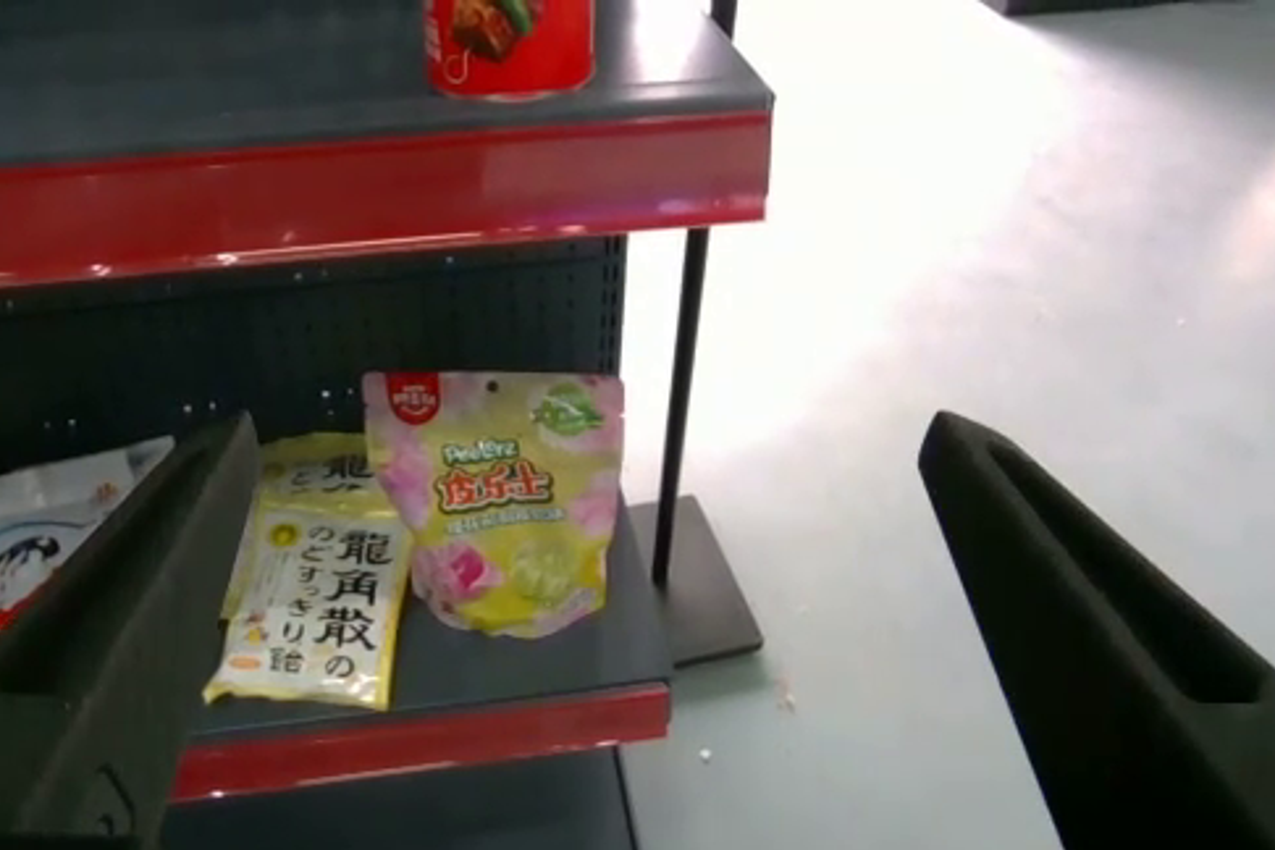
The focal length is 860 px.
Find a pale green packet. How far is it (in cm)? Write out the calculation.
Location: (491, 499)
Edges: (395, 503), (618, 507)
Size in pixels = sqrt((618 - 395)^2 + (507 - 503)^2) = 223 px
True size: about 15.4 cm
Distance from the camera = focal length * true size / size in pixels = 860 * 15.4 / 223 = 59.4 cm
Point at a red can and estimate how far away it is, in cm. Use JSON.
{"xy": [510, 40], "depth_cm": 30.3}
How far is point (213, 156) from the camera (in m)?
0.30
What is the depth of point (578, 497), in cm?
58.3
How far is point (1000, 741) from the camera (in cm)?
114.9
